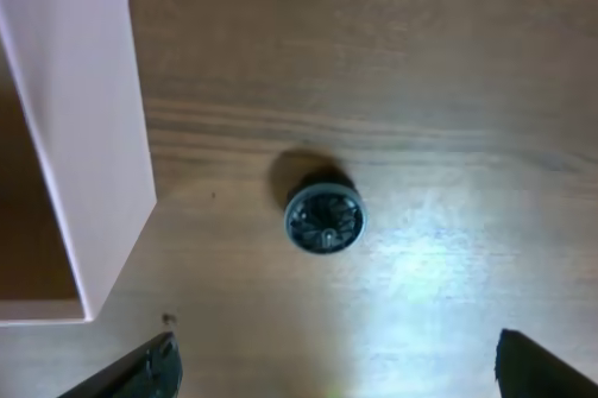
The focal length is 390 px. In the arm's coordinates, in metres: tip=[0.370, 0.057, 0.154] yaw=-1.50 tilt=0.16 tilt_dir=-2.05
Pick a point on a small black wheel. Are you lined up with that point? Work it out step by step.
Small black wheel: at (325, 214)
Spot straight below the gripper: (292, 139)
Error right in the image ≈ 0.017 m
Error up in the image ≈ -0.041 m
Image right, in the arm's axes = (cos(yaw), sin(yaw)) = (cos(-1.50), sin(-1.50)) = (0.071, -0.997)
Image up, in the arm's axes = (-sin(yaw), cos(yaw)) = (0.997, 0.071)
Move = error right × image right + error up × image up = 0.017 × (0.071, -0.997) + (-0.041) × (0.997, 0.071) = (-0.040, -0.020) m
Goal = tip + move = (0.370, 0.057) + (-0.040, -0.020) = (0.330, 0.037) m
Distance to move = √((-0.040)² + (-0.020)²) = 0.045 m
Lined up (within 0.02 m)? 0.045 ≥ 0.02, so no
